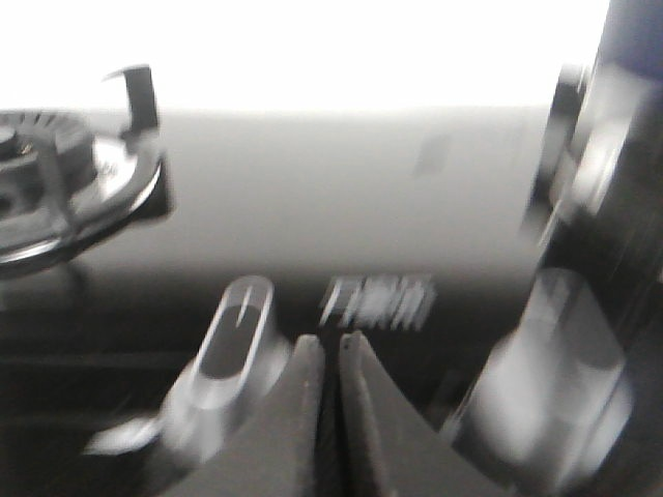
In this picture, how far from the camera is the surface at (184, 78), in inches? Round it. 21 in.
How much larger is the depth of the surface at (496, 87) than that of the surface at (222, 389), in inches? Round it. 17 in.
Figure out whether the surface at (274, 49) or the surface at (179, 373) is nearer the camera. The surface at (179, 373).
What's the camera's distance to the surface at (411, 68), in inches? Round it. 21 in.
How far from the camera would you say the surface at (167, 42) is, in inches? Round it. 21 in.
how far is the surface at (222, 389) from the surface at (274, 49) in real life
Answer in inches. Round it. 18 in.
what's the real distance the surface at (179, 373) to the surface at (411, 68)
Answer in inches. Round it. 17 in.
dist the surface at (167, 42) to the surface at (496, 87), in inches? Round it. 14 in.
